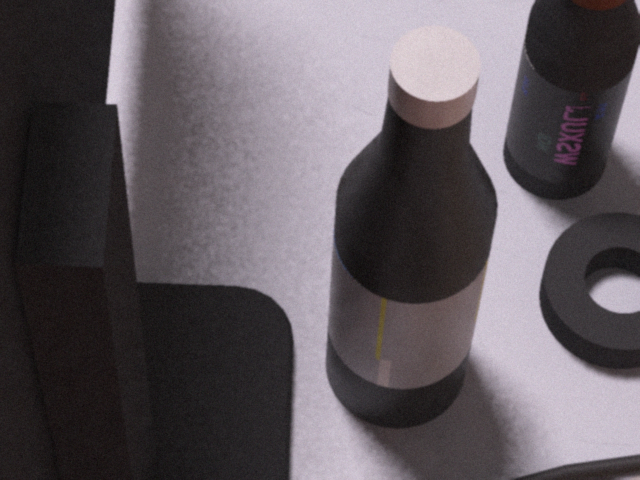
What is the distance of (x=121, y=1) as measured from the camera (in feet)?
3.23

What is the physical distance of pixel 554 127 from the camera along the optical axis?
2.911ft

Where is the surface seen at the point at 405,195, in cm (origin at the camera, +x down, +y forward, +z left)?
(-1.6, 73.8, -3.0)

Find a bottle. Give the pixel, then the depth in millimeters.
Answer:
(411, 241), 751 millimeters

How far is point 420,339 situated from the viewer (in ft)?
2.65

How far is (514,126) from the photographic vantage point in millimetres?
914

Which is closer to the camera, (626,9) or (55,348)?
(55,348)

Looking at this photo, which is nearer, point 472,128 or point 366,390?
point 366,390

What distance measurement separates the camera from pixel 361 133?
0.95 metres

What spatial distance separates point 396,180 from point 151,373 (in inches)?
7.49

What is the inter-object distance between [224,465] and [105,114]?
272mm

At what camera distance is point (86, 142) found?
619 mm

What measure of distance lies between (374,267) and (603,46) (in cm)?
14.8

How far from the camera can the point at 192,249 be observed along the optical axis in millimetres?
921

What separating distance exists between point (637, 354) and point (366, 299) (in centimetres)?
15.3

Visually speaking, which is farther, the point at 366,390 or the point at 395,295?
the point at 366,390

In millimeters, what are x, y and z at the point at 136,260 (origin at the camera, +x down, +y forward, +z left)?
(9, 918, 80)

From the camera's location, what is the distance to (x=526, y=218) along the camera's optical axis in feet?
3.06
